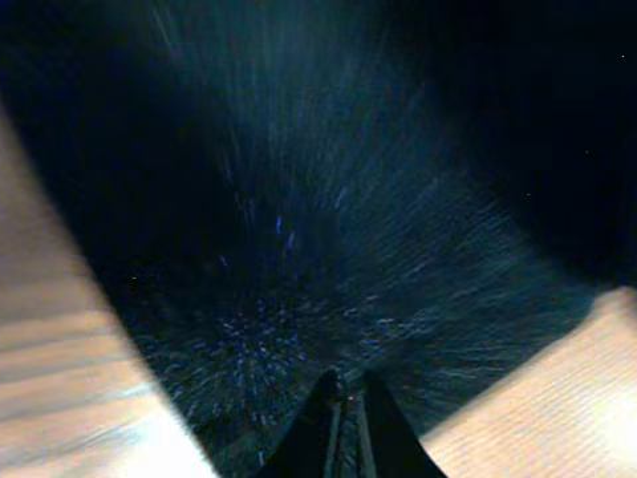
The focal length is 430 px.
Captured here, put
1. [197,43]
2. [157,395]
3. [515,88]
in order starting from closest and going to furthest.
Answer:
[157,395]
[197,43]
[515,88]

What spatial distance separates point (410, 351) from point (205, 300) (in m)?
0.103

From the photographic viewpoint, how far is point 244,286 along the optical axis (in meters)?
0.188

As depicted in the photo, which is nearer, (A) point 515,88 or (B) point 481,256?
(B) point 481,256

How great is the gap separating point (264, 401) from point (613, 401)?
22.5 centimetres

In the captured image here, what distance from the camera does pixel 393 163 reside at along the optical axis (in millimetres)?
226

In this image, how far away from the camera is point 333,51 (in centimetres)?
22.3

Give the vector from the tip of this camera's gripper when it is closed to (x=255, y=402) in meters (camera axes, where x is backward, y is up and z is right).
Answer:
(-0.088, -0.035, -0.031)

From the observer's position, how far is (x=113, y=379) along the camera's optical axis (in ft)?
0.547

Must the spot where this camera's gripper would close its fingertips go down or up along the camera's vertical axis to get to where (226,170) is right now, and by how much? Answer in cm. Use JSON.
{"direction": "up", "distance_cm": 6.4}

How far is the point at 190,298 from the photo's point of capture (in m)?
0.181

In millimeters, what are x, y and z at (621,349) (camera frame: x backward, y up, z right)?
(-268, -73, 199)

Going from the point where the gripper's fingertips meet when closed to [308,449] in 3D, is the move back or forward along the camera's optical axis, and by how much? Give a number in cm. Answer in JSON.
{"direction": "back", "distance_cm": 3.2}

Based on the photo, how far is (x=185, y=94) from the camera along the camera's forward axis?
19.0 centimetres

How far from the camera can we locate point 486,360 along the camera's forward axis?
229 millimetres

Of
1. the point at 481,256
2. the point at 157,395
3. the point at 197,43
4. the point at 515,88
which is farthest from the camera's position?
the point at 515,88

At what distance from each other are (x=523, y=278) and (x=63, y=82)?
0.247 metres

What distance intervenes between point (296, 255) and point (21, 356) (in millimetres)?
109

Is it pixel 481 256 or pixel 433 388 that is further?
pixel 481 256

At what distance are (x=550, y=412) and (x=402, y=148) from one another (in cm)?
17.4

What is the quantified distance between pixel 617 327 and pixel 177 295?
27.2 centimetres

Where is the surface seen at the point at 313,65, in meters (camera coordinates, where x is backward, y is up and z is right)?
(-0.217, 0.087, -0.002)

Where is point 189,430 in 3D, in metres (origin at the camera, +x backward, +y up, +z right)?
(-0.173, -0.076, -0.051)

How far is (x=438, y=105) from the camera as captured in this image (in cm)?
24.2

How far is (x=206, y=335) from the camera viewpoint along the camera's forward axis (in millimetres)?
181

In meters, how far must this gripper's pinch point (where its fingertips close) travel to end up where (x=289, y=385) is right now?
0.100

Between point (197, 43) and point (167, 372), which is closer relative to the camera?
point (167, 372)
